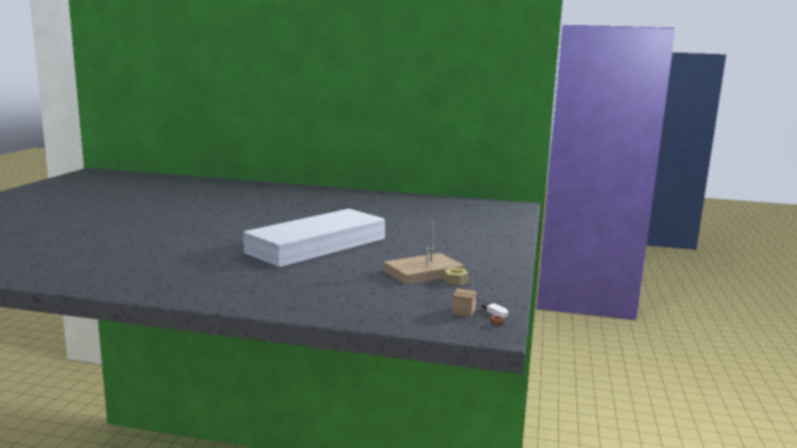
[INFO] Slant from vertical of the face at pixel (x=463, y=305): 0 degrees
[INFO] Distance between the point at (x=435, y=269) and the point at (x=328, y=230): 8.5 inches
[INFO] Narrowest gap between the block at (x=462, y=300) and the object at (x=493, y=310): 0.4 inches
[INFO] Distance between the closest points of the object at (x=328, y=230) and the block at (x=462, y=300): 11.7 inches
